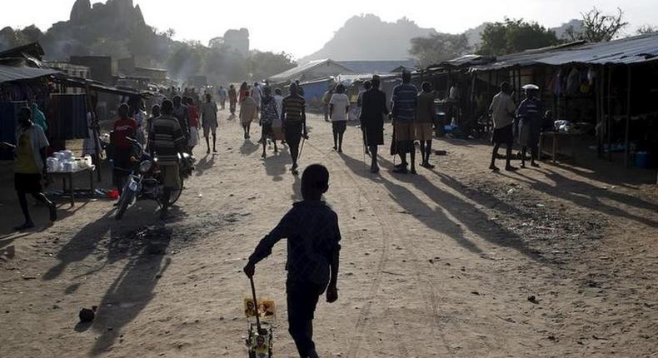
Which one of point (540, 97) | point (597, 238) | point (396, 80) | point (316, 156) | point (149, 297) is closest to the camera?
point (149, 297)

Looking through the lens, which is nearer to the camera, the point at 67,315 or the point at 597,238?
the point at 67,315

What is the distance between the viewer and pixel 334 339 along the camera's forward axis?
17.0ft

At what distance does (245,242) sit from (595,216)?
16.1 feet

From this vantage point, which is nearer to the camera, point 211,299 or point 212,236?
point 211,299

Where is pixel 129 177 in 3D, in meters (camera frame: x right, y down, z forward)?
(-3.06, -0.02, 10.39)

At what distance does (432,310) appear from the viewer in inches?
227

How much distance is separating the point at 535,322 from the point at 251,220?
508 cm

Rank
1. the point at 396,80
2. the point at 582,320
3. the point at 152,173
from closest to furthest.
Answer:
the point at 582,320 → the point at 152,173 → the point at 396,80

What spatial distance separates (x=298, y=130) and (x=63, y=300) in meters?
7.66

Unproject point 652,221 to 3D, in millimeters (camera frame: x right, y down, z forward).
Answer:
(4323, 573, 9039)

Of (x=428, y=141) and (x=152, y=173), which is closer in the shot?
(x=152, y=173)

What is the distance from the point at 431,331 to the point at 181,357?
1927 millimetres

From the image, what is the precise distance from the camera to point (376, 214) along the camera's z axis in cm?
970

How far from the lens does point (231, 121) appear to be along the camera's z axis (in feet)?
112

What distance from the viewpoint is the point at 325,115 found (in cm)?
3544

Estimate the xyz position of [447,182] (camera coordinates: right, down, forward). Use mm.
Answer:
(2228, 70, 12703)

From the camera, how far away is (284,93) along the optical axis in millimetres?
51938

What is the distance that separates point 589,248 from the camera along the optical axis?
310 inches

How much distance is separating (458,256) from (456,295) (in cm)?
137

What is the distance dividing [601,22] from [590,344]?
39533 millimetres

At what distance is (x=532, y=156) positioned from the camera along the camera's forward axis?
14.6 meters

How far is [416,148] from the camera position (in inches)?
762
